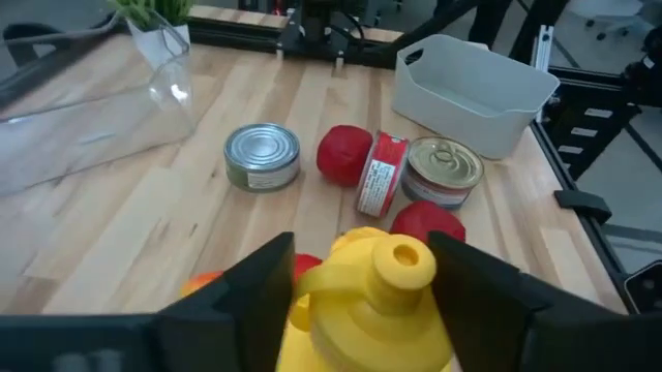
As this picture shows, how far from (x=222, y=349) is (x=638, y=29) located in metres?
4.33

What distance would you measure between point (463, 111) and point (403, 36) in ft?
0.73

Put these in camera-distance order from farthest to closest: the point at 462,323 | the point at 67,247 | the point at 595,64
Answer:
the point at 595,64, the point at 67,247, the point at 462,323

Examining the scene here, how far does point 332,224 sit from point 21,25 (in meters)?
0.57

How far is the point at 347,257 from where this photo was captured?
0.322 feet

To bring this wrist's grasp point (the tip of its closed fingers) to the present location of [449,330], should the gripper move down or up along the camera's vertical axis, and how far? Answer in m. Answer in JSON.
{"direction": "down", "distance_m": 0.019}

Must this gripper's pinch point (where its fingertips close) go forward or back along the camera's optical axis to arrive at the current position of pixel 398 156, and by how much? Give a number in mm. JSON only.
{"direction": "forward", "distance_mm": 195}

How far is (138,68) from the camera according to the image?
1.737ft

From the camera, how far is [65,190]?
1.131 feet

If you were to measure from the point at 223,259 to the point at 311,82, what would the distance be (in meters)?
0.35

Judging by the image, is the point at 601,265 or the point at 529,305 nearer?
the point at 529,305

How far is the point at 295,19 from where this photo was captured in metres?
0.66

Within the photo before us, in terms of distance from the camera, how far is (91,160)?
1.206ft

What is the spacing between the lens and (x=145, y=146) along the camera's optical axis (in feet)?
1.29

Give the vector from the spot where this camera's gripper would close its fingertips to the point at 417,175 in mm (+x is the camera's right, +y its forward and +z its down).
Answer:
(78, 241, -34)

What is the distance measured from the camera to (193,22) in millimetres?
631

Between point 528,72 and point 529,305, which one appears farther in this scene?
point 528,72

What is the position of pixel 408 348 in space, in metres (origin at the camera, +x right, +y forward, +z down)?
(0.020, 0.088, 0.042)

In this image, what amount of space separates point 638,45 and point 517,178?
12.876 feet

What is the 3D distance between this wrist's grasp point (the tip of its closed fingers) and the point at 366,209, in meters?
0.21

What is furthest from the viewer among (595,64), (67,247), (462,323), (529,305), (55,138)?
(595,64)

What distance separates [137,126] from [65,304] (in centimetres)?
19.3

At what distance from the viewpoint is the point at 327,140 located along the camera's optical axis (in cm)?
36.3

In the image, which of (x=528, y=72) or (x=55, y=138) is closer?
(x=55, y=138)

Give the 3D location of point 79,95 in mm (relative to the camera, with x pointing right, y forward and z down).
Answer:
(-355, 463, -131)

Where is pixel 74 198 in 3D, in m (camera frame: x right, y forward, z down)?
(-0.263, 0.338, 0.010)

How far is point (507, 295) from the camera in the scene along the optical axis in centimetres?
6.6
